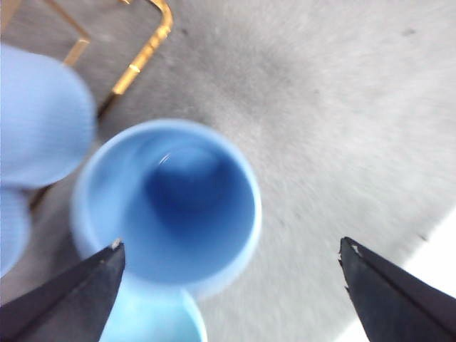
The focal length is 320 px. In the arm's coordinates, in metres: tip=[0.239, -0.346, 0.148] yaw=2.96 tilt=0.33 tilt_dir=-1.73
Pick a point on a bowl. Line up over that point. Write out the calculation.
Bowl: at (153, 321)
Going straight down, the gripper lands at: (236, 203)
Error right in the picture ≈ -0.066 m
Error up in the picture ≈ -0.093 m
Picture right, in the arm's axes = (cos(yaw), sin(yaw)) = (cos(2.96), sin(2.96)) = (-0.984, 0.181)
Picture up, in the arm's axes = (-sin(yaw), cos(yaw)) = (-0.181, -0.984)
Move = error right × picture right + error up × picture up = -0.066 × (-0.984, 0.181) + (-0.093) × (-0.181, -0.984) = (0.082, 0.080) m
New position = tip + move = (0.239, -0.346) + (0.082, 0.080) = (0.321, -0.266) m
Length of the move = √(0.082² + 0.080²) = 0.115 m
Lined up before the move (within 0.02 m)? 0.115 ≥ 0.02, so no
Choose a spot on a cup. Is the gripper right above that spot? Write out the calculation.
Cup: at (167, 193)
Going straight down, the gripper lands at: (236, 203)
Error right in the picture ≈ -0.053 m
Error up in the picture ≈ 0.010 m
Picture right, in the arm's axes = (cos(yaw), sin(yaw)) = (cos(2.96), sin(2.96)) = (-0.984, 0.181)
Picture up, in the arm's axes = (-sin(yaw), cos(yaw)) = (-0.181, -0.984)
Move = error right × picture right + error up × picture up = -0.053 × (-0.984, 0.181) + 0.010 × (-0.181, -0.984) = (0.050, -0.019) m
New position = tip + move = (0.239, -0.346) + (0.050, -0.019) = (0.289, -0.365) m
Length of the move = √(0.050² + (-0.019)²) = 0.053 m
Lined up (within 0.02 m)? 0.053 ≥ 0.02, so no
